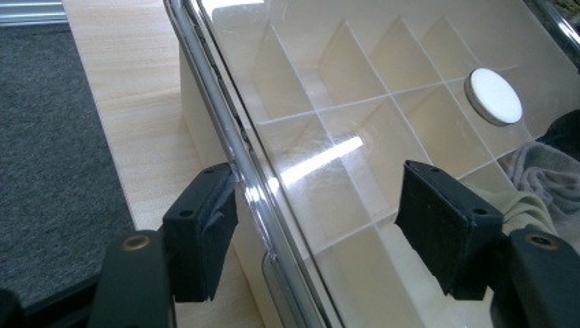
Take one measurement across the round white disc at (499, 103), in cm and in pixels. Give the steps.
Actual size ~ 3.4 cm
Endpoints: (469, 74), (516, 120)
Size in pixels = sqrt((516 - 469)**2 + (120 - 74)**2) = 66 px
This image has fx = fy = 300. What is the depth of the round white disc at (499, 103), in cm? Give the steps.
Depth = focal length * actual size / size in pixels = 300 * 3.4 / 66 = 15.5 cm
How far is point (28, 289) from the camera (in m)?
0.62
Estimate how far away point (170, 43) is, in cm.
20.2
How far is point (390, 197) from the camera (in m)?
0.21
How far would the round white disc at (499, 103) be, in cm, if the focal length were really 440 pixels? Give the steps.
Depth = focal length * actual size / size in pixels = 440 * 3.4 / 66 = 22.7 cm
